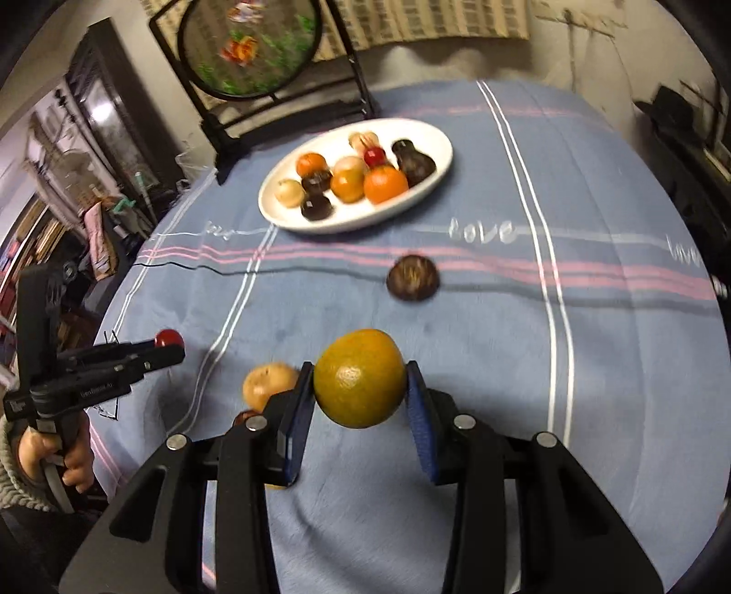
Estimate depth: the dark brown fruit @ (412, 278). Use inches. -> about 8.6 in
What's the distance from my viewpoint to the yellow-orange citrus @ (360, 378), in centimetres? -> about 10.0 cm
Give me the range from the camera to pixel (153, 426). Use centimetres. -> about 22.9 cm
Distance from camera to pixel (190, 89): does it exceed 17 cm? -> yes
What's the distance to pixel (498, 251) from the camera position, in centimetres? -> about 22.5 cm
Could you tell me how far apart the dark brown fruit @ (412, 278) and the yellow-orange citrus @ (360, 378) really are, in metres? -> about 0.134 m
